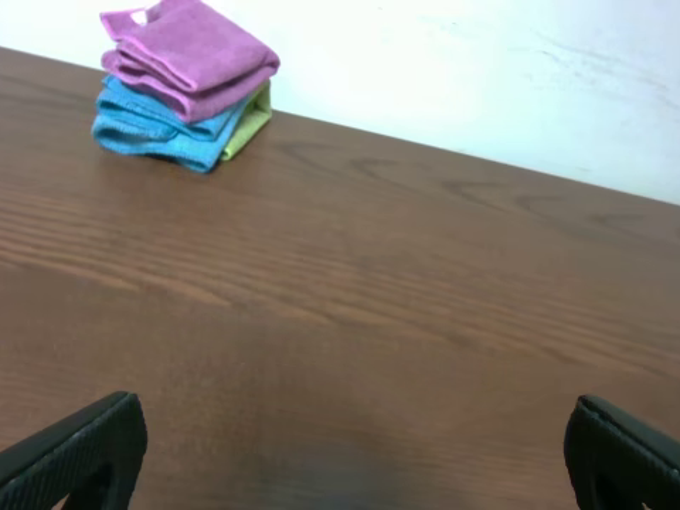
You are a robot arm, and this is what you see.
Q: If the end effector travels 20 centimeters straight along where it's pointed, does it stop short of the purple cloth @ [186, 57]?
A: Yes.
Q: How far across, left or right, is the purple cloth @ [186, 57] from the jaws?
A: Taken left-right from the claw, the purple cloth @ [186, 57] is located 14.8 centimeters to the left.
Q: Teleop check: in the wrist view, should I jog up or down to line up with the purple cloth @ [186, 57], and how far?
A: In the tool frame, the up-or-down offset from the tool line to the purple cloth @ [186, 57] is 5.2 centimeters up.
